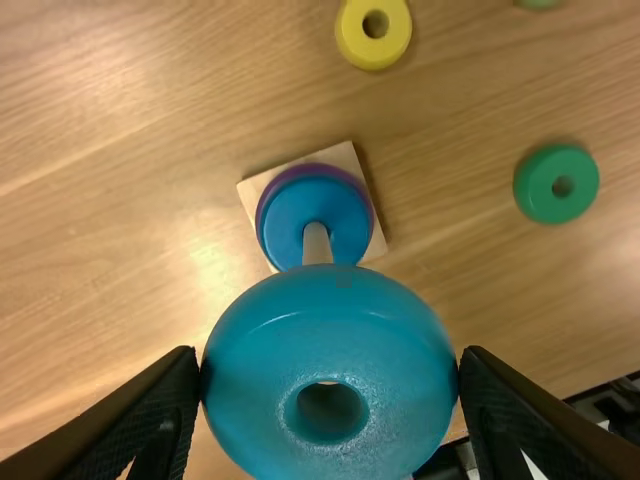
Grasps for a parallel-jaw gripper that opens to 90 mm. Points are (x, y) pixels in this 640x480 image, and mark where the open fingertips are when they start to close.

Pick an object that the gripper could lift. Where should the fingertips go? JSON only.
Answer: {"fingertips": [[533, 235], [567, 130]]}

